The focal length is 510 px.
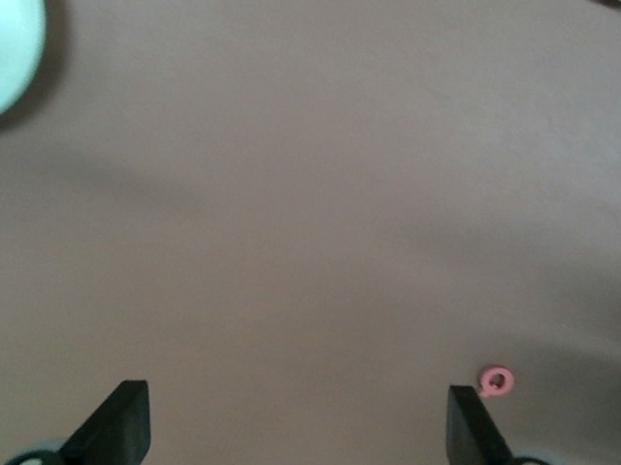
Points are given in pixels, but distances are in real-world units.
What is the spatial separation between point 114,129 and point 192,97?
0.077 metres

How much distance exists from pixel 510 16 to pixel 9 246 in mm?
506

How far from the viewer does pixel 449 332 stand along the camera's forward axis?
1.681 ft

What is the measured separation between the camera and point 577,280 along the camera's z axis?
497 mm

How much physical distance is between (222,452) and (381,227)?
0.296 metres

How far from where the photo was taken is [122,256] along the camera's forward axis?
0.492 metres

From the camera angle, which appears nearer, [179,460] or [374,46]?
[374,46]

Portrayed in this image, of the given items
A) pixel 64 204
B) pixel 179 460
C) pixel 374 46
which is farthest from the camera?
pixel 179 460

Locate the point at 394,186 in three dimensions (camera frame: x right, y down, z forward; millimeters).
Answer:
(79, -44, 472)

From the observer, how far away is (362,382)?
0.527 metres

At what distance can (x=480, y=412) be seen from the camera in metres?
0.130

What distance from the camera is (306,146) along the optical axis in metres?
0.463

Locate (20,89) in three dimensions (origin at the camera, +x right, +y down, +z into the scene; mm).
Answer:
(-241, -119, 424)

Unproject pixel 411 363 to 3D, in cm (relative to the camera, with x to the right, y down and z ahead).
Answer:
(10.4, 13.5, 52.2)

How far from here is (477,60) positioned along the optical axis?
0.441m

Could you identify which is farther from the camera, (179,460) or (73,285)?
(179,460)

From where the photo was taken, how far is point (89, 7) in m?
0.431

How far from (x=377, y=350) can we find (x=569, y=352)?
7.94 inches

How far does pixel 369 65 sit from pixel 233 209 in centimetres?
18.1

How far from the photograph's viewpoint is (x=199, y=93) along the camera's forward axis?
451mm

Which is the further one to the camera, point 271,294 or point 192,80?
point 271,294

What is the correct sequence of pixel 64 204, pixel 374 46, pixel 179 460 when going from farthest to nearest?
pixel 179 460 > pixel 64 204 > pixel 374 46

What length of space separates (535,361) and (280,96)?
1.224 feet
